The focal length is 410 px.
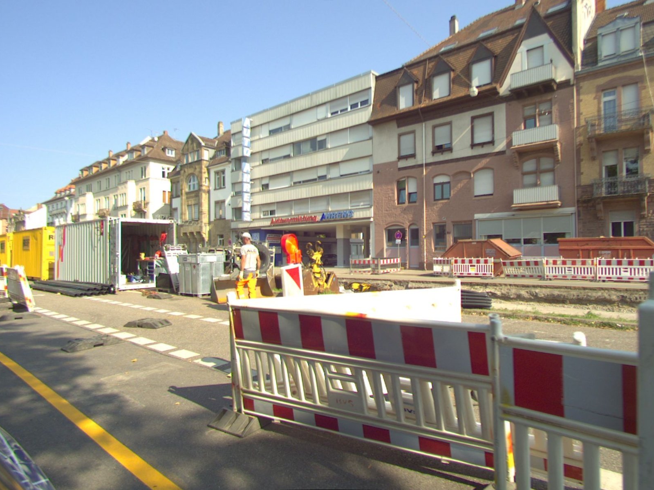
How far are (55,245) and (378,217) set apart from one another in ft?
71.7

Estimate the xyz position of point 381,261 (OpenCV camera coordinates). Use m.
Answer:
(4.08, 1.16, 30.28)

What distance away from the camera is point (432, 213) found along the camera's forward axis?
29962mm

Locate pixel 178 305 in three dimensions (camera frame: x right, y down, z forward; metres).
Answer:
(-4.03, 1.59, 11.12)

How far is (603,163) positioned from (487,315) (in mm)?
20531

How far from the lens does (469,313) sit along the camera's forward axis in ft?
27.2

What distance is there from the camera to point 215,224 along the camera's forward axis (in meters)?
48.7

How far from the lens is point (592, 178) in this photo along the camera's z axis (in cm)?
2322

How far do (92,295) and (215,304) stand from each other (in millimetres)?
5308

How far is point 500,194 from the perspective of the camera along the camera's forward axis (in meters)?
26.7

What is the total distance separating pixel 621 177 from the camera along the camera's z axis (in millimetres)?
22272

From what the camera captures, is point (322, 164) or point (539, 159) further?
point (322, 164)

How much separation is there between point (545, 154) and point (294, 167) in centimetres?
2230

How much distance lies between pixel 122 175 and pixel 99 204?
983cm

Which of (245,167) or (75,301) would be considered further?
(245,167)

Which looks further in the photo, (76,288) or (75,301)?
(76,288)

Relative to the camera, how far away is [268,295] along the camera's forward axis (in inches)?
469

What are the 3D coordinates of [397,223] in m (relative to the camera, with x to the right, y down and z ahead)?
(5.53, -1.67, 31.90)

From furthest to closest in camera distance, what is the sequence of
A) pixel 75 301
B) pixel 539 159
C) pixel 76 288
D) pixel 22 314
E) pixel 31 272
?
pixel 539 159
pixel 31 272
pixel 76 288
pixel 75 301
pixel 22 314

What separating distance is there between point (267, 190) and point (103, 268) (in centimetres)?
2911

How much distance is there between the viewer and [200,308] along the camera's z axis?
10.3 m

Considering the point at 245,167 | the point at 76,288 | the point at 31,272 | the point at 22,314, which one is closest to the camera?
the point at 22,314

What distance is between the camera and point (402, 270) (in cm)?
3136
